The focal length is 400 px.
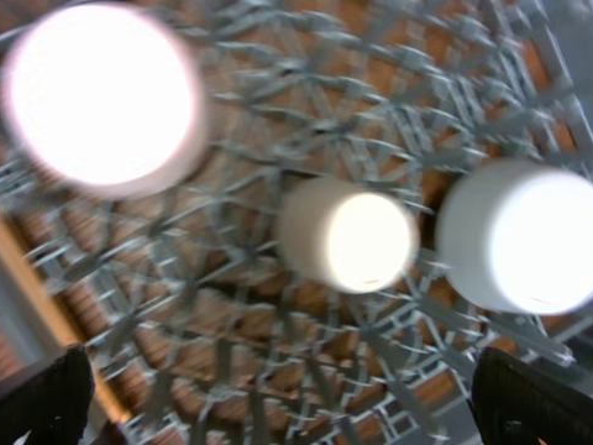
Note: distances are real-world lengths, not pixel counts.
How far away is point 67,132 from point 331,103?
193 mm

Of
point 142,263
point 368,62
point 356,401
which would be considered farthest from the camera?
point 356,401

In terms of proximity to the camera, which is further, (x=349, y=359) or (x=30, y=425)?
(x=349, y=359)

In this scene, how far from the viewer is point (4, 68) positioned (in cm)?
27.6

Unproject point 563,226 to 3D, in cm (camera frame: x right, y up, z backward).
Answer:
(17.4, -0.3, -26.6)

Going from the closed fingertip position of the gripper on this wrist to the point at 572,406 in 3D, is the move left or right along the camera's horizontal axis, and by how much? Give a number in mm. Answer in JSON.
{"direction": "right", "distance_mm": 49}

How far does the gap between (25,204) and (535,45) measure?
429 millimetres

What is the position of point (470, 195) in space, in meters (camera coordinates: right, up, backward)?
(0.122, 0.019, -0.286)

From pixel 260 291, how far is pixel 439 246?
143mm

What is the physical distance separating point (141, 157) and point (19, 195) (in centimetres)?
13.3

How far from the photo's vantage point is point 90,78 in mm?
211

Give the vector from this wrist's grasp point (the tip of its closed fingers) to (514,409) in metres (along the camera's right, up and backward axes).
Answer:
(0.047, -0.003, 0.014)

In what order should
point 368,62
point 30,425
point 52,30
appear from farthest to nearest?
point 368,62
point 52,30
point 30,425

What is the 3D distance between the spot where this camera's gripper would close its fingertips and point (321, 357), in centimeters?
25.9

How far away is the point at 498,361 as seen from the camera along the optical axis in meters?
0.087

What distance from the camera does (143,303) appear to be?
305mm

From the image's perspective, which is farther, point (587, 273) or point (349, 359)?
point (349, 359)

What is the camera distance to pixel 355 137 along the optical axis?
1.061ft

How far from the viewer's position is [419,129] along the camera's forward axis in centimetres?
33.3

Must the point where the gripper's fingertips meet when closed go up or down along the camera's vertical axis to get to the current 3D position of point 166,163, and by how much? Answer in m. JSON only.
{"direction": "up", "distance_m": 0.069}

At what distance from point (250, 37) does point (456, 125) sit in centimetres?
18.2

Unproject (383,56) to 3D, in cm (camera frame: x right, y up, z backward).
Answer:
(7.0, 13.4, -32.4)

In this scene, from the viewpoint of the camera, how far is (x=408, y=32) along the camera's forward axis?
12.87 inches

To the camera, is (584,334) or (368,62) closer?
(368,62)

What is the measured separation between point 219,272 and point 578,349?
313 mm

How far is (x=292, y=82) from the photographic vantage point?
0.310 m

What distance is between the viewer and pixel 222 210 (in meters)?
0.310
